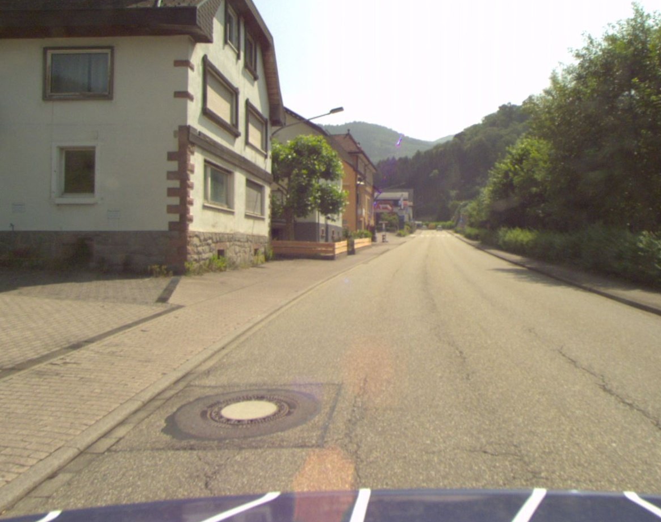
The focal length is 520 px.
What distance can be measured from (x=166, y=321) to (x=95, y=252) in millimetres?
6170

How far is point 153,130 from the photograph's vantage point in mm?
13887

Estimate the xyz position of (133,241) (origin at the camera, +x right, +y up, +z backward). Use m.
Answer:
(-5.11, 0.54, -14.01)

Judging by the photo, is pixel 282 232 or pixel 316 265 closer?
pixel 316 265

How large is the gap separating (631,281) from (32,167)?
53.9ft

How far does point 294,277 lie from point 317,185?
43.3ft

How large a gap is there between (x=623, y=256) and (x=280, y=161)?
17495 mm

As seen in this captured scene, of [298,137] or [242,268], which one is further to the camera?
[298,137]

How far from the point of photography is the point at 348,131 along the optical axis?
50882mm

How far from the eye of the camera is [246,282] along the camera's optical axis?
1529 cm

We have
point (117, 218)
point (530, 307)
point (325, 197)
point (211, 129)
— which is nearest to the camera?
point (530, 307)

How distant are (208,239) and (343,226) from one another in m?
27.1

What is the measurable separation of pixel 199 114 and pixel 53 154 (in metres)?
3.92

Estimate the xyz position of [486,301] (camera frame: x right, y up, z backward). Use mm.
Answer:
(3789, -950, -12191)

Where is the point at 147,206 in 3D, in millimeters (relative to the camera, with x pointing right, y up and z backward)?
(-4768, 1457, -14030)

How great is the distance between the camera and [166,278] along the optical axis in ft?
44.8

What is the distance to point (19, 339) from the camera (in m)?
7.44

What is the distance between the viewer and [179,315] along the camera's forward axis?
9.63 metres

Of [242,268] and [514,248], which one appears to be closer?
[242,268]

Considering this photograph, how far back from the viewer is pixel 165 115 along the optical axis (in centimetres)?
1383

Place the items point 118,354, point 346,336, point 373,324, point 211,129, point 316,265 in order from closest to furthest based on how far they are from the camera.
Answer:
point 118,354
point 346,336
point 373,324
point 211,129
point 316,265

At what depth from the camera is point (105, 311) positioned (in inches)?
379

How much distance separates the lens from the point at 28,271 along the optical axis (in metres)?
13.5
